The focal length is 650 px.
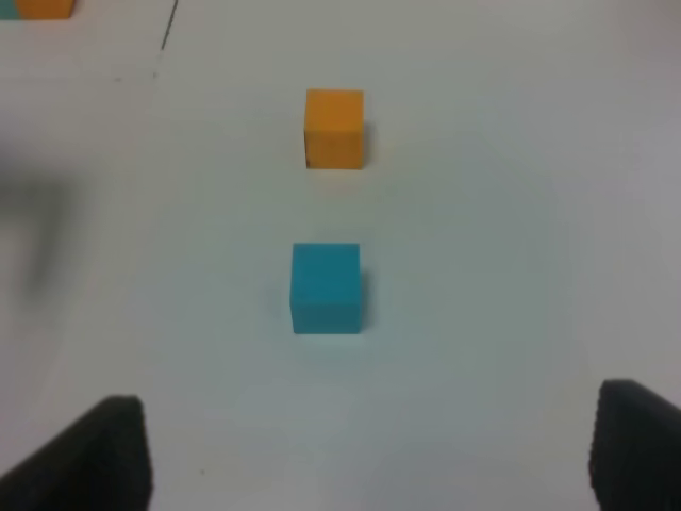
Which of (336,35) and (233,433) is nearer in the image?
(233,433)

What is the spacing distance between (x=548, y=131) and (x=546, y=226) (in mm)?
97

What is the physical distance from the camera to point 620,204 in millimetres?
471

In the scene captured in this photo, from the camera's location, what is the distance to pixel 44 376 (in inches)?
15.23

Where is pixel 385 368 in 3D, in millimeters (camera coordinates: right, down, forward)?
(26, 68, 393)

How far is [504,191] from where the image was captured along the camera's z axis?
1.566 feet

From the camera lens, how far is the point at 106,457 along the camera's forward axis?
0.324 ft

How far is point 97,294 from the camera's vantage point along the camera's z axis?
1.379 ft

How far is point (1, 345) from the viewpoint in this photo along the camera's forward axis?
0.40 meters

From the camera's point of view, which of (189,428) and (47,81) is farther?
(47,81)

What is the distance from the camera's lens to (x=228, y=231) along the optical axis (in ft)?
1.48

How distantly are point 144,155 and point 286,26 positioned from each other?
0.19 metres

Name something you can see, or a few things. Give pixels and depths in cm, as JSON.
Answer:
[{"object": "blue block", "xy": [326, 289], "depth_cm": 37.5}]

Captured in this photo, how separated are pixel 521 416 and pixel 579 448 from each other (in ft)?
0.11

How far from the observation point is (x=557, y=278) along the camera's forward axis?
433mm

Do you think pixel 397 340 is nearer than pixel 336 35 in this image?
Yes

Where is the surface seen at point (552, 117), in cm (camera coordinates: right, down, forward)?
(16.8, -11.1, 52.4)

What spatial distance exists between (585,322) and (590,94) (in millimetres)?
222
